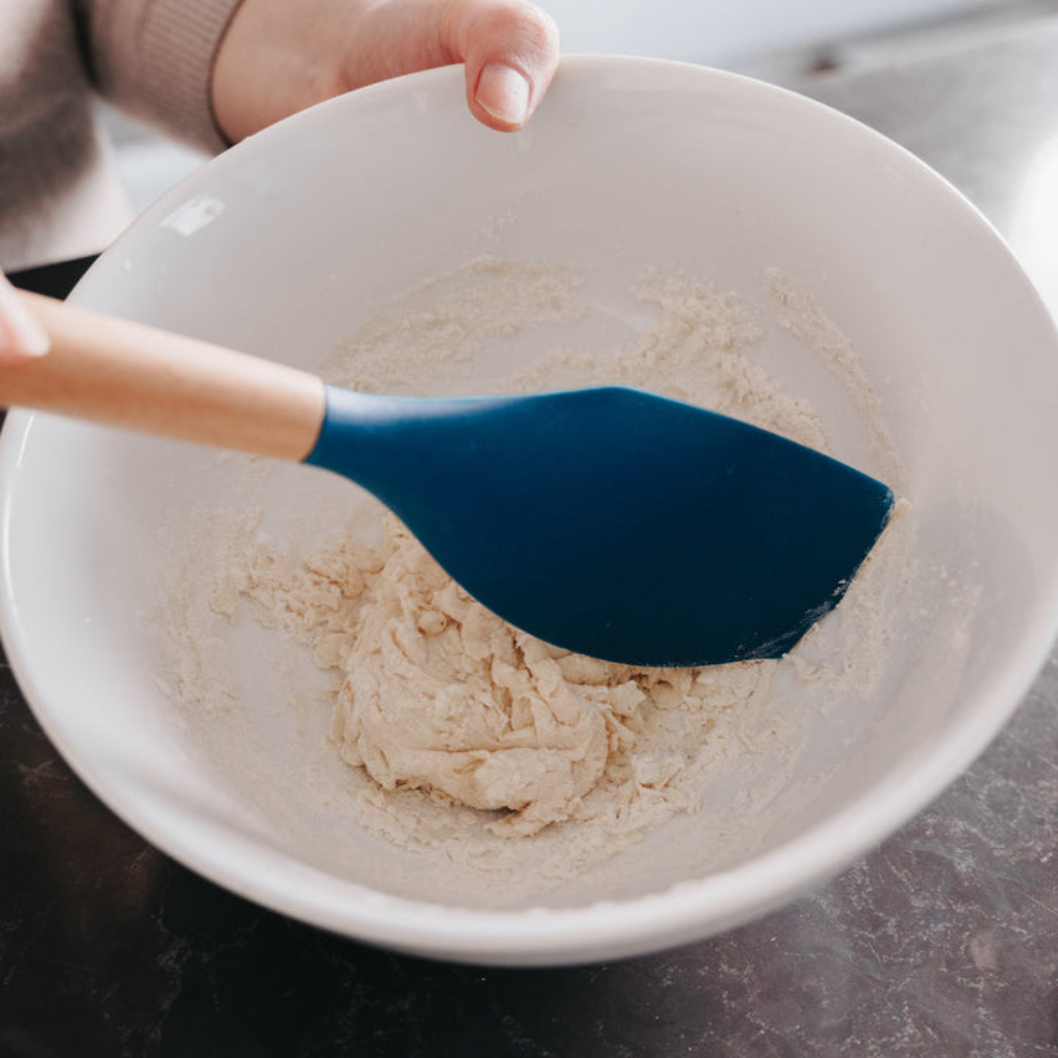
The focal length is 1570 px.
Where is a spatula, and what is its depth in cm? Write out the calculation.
Position in the image: (522, 487)
Opposite edges: (0, 369), (853, 575)
Size in the image = sqrt((853 - 0)^2 + (575 - 369)^2) = 878 px
Physical size ≈ 18.5 cm
Distance = focal length * physical size / size in the image = 1570 * 18.5 / 878 = 33.1 cm
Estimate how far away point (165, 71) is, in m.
0.42
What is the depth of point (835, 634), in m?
0.33
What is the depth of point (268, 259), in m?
0.35
